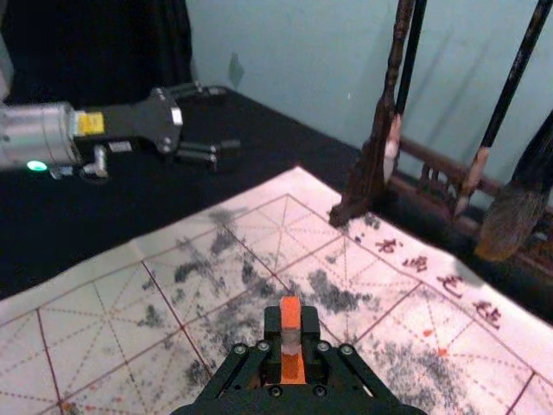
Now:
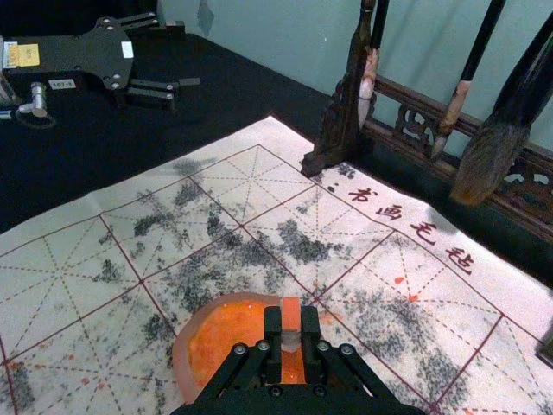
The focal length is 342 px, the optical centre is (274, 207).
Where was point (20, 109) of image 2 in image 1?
[85, 169]
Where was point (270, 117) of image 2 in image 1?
[297, 168]
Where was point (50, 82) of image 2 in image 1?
[110, 145]
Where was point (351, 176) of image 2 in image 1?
[376, 227]
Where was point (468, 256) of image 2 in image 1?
[496, 310]
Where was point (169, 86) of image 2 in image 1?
[213, 149]
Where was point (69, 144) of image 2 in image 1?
[114, 193]
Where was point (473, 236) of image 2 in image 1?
[500, 290]
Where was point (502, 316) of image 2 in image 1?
[534, 373]
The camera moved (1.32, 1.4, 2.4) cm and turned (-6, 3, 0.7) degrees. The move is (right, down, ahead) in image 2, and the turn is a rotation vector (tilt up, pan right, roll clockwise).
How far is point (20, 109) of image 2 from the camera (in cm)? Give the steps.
In image 1: (85, 169)
Lens distortion: small
Without the rotation = (85, 169) rotated by (6, -3, -0.7) degrees = (57, 133)
Disparity in x = 57 − 20 = 37 px
Pixels from centre = 57 − 274 = -217 px
Depth = (focal length × move right − pixels from centre × move ahead) ÷ disparity = (342 × 1.32 − (-217) × 2.4) ÷ 37 = (451.44 − (-520.8)) ÷ 37 = 972.24 ÷ 37 = 26.3 cm
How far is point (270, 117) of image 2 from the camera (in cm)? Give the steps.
In image 1: (297, 168)
Lens distortion: small
Without the rotation = (297, 168) rotated by (6, -3, -0.7) degrees = (279, 131)
Disparity in y = 131 − 117 = 14 px
Pixels from centre = 131 − 207 = -76 px
Depth = (focal length × move down − pixels from centre × move ahead) ÷ disparity = (342 × 1.4 − (-76) × 2.4) ÷ 14 = (478.8 − (-182.4)) ÷ 14 = 661.2 ÷ 14 = 47.2 cm
